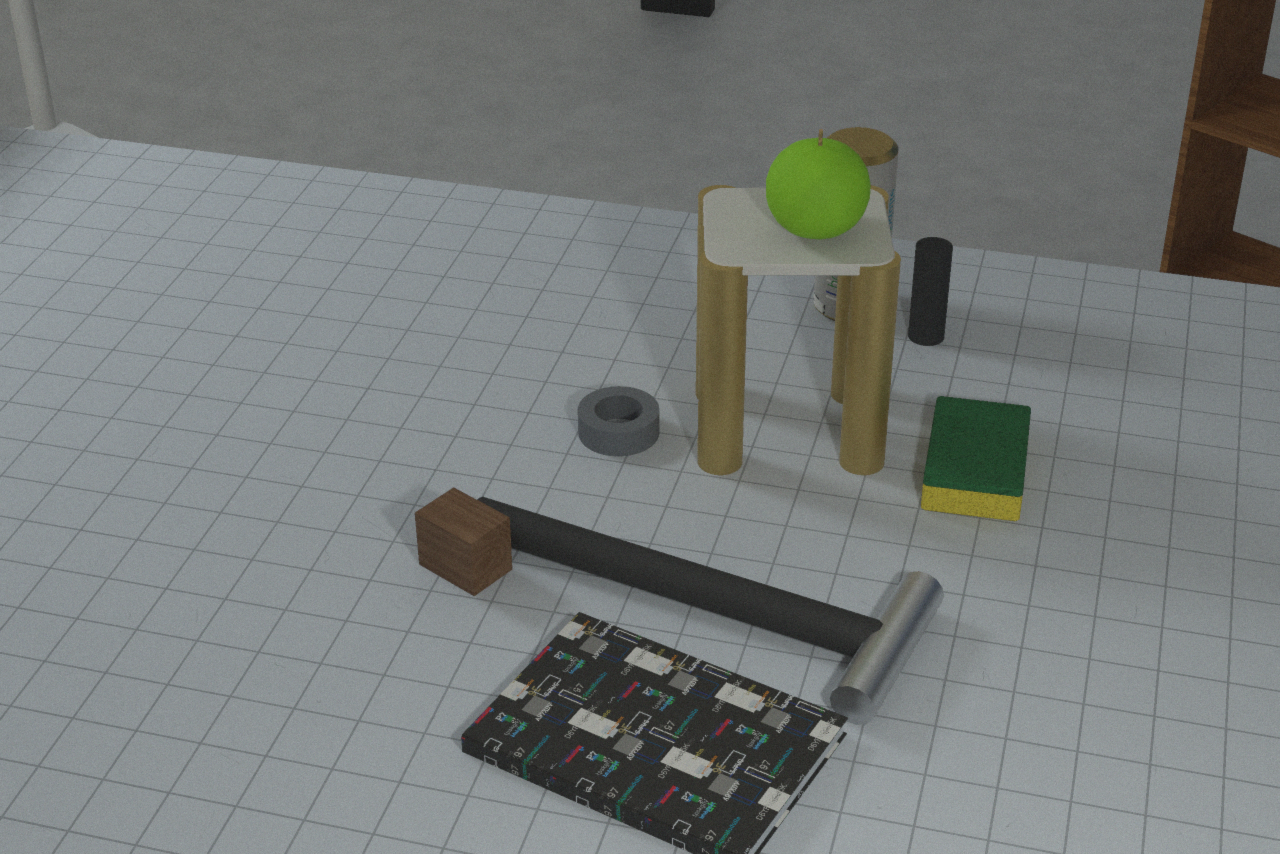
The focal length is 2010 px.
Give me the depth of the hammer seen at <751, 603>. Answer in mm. 1158mm
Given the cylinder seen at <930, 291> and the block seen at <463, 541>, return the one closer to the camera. the block
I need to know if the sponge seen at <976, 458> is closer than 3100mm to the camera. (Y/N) Y
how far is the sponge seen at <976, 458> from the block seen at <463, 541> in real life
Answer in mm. 331mm
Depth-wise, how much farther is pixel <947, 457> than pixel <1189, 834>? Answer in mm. 228mm
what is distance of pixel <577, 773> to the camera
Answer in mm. 1059mm
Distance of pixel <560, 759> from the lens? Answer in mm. 1067mm
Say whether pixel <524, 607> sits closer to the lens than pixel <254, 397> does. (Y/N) Y
